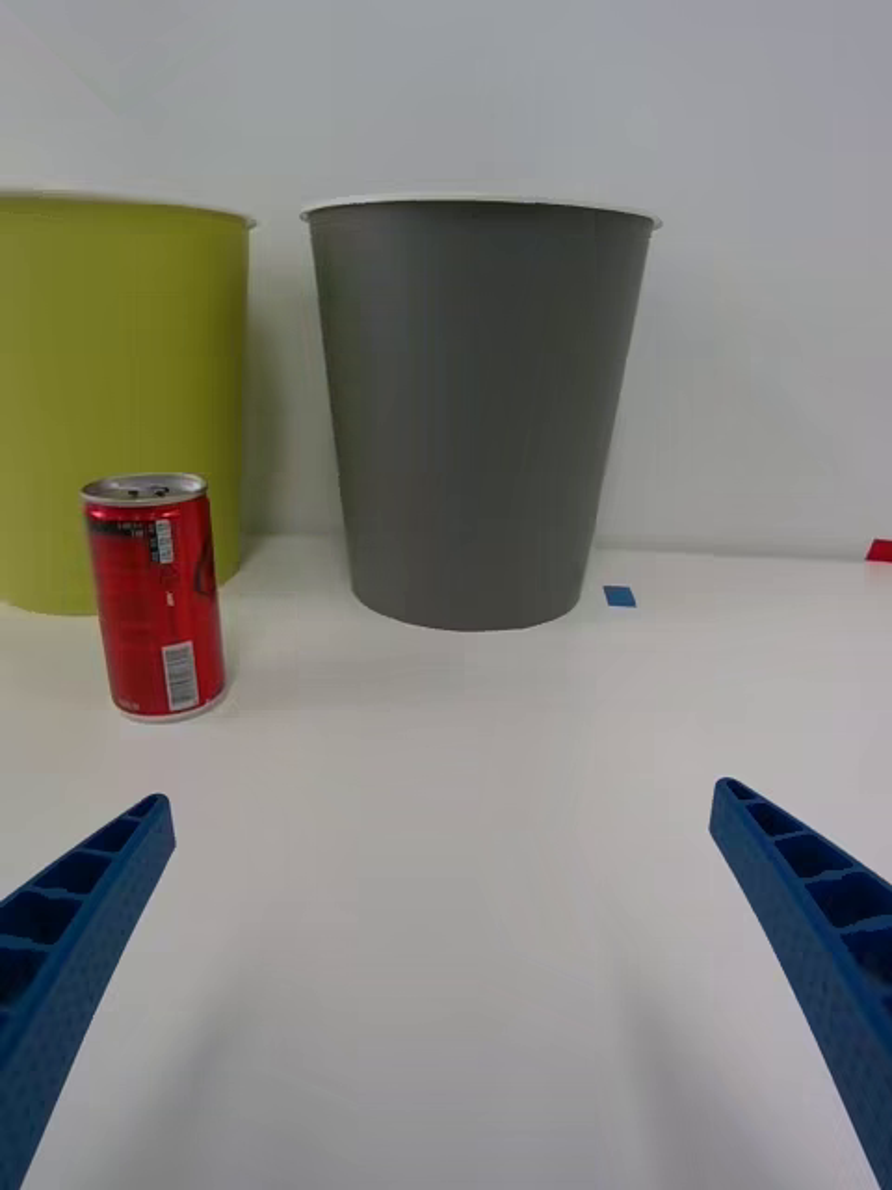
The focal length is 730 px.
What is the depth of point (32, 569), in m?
0.429
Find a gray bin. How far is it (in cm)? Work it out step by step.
Position in the image: (474, 391)
Edge pixels: (481, 199), (481, 629)
Apparent size = 629 - 199 = 430 px
Actual size ≈ 22.7 cm
Distance from the camera = focal length · actual size / apparent size = 730 · 22.7 / 430 = 38.5 cm
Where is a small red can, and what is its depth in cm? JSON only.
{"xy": [153, 555], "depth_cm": 30.1}
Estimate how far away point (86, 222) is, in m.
0.353
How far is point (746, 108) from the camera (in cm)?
46.4
